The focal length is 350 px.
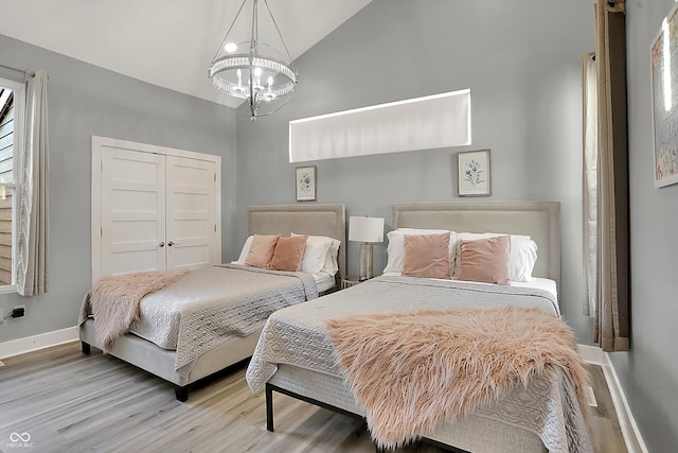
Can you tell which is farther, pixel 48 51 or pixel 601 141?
pixel 48 51

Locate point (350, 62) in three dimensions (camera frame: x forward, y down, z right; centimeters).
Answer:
(412, -192, 13)

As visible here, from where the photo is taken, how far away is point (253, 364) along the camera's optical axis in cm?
201

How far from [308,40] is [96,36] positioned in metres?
2.19

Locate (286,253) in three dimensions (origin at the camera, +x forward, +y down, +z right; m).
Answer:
(3.72, 0.28, -0.55)

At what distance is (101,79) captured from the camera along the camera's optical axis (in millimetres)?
3691

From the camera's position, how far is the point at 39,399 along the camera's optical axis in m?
2.38

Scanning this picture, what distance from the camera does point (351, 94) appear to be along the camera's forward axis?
411 cm

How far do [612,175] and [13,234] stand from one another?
4.70m

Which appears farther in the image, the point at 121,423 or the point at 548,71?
the point at 548,71

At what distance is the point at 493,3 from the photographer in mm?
3326

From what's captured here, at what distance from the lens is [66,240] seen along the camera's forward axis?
136 inches

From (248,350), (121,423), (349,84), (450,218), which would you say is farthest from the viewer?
(349,84)

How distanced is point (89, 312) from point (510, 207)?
3.86 m

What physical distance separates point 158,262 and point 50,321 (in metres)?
1.14

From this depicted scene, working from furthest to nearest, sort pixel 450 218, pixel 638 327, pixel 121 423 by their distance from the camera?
pixel 450 218
pixel 121 423
pixel 638 327

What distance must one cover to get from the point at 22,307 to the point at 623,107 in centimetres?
478

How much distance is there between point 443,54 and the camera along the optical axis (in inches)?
140

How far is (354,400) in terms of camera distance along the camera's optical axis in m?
1.71

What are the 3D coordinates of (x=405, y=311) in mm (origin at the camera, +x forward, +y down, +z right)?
(1981, 476, 372)

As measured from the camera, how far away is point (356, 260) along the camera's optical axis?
4090 mm

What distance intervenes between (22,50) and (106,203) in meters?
1.50

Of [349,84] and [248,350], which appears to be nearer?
[248,350]
